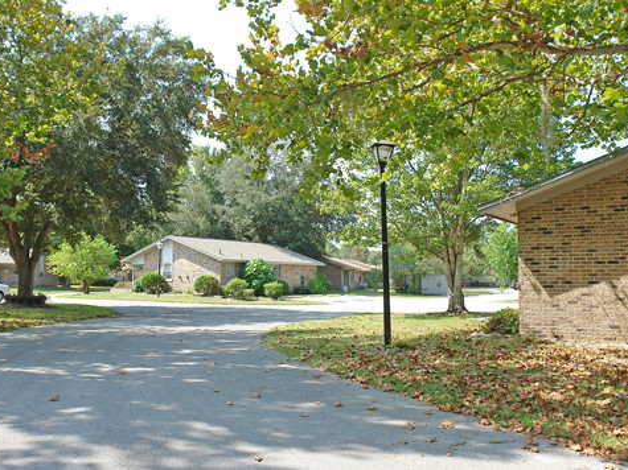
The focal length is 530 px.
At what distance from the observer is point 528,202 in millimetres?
11314

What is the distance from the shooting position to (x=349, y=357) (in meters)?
9.56

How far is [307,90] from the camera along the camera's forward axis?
7.05 metres

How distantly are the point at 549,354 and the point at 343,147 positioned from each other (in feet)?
17.0

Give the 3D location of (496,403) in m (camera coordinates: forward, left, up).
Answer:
(6.13, -2.04, -1.90)

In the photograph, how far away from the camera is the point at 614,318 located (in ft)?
34.2

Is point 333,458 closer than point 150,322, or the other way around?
point 333,458

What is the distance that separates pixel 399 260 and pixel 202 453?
699 inches

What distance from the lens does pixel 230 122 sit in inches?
312

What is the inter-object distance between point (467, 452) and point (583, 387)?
3000mm

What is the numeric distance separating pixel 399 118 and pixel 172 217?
153 ft

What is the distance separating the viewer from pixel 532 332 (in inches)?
441

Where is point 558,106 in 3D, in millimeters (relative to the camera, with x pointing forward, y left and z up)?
(8260, -3673, 1942)

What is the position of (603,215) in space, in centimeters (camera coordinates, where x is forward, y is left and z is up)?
(1067, -559, 37)

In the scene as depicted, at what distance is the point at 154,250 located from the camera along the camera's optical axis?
41324 millimetres

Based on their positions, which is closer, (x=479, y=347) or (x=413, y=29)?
(x=413, y=29)

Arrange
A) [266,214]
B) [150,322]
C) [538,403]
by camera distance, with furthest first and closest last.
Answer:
[266,214] > [150,322] > [538,403]

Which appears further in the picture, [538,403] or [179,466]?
[538,403]

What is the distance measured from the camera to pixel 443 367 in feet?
27.3

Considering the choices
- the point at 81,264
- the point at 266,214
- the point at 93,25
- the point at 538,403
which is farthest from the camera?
the point at 266,214

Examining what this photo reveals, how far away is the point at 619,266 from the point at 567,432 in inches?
259

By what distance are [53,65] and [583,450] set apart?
13558 millimetres

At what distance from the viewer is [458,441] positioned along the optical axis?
15.9ft
